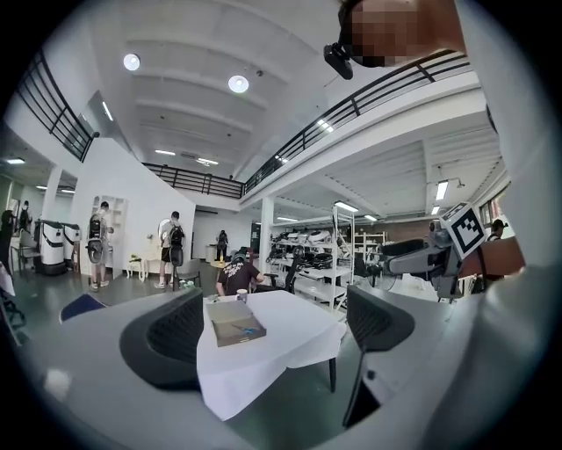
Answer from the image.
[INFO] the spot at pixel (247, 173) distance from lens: 791.1 centimeters
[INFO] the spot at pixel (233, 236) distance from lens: 615.9 centimeters
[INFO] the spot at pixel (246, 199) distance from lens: 468.5 centimeters
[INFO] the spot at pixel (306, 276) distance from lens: 305.7 centimeters
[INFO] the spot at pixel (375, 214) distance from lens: 504.9 centimeters
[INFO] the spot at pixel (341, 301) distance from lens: 180.4 centimeters
